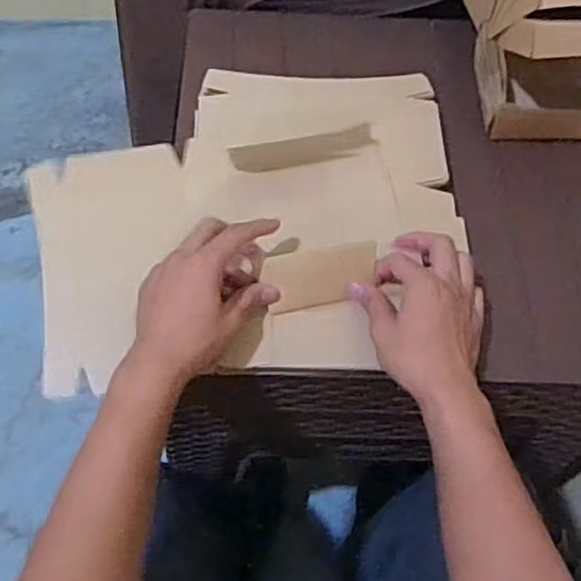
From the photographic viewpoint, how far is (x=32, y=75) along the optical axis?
1490 mm

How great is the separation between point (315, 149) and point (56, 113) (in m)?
0.99

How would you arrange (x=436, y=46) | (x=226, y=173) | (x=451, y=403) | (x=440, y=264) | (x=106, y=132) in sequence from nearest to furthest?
(x=451, y=403), (x=440, y=264), (x=226, y=173), (x=436, y=46), (x=106, y=132)

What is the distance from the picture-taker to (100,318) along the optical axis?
0.57m

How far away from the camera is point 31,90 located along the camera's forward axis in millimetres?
1479

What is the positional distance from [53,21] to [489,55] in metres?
1.22

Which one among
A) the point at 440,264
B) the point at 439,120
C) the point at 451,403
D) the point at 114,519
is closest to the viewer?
the point at 114,519

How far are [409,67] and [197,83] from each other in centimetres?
23.6

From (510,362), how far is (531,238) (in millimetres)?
128

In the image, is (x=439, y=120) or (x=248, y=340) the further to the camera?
(x=439, y=120)

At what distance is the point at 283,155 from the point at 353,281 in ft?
0.48

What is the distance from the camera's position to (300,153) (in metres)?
0.65

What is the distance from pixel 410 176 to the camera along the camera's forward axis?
0.66 metres

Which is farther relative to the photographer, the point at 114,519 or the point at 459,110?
the point at 459,110

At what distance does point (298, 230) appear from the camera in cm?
62.4

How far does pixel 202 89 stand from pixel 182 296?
0.30 metres

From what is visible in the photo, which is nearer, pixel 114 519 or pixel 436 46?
pixel 114 519

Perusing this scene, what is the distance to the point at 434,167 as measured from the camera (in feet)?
2.18

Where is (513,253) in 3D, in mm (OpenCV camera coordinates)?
(212, -35, 647)

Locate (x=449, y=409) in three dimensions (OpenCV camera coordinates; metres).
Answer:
(0.114, 0.085, 0.486)

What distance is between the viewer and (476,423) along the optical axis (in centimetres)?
48.0

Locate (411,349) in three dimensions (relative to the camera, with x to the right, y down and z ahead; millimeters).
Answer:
(92, 45, 521)

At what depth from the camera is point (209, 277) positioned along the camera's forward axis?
0.51 m
